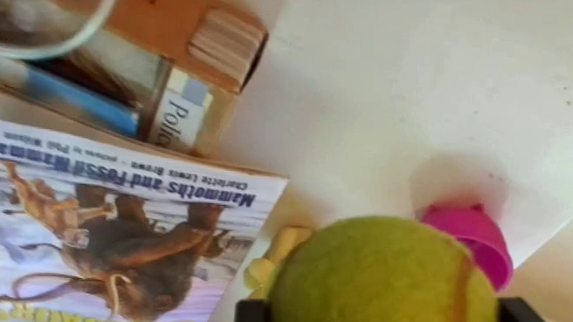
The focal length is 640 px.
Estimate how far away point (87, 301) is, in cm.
40.2
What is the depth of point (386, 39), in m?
0.30
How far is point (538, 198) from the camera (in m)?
0.35
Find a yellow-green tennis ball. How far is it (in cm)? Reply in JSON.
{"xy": [384, 305], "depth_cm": 14.1}
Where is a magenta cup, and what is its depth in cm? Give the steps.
Location: (465, 222)
Edge pixels: (446, 208), (512, 270)
Apparent size = √((512 - 446)² + (270 - 208)²) = 91 px
Real size ≈ 4.9 cm
Depth = focal length · real size / apparent size = 640 · 4.9 / 91 = 34.5 cm
